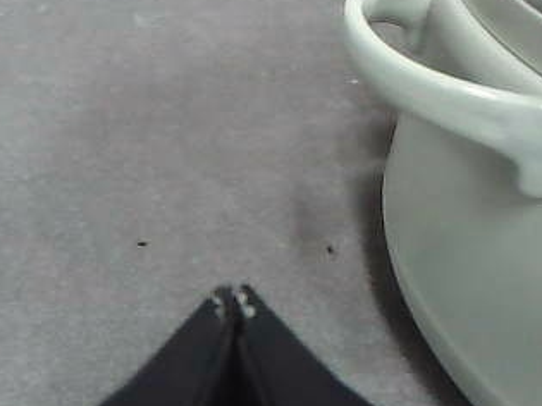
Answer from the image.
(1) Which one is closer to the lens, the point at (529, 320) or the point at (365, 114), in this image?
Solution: the point at (529, 320)
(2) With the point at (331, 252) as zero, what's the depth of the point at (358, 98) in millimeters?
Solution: 88mm
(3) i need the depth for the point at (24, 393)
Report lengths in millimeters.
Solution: 247mm
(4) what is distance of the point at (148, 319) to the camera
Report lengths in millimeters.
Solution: 274mm
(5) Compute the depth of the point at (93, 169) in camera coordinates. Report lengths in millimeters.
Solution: 336mm
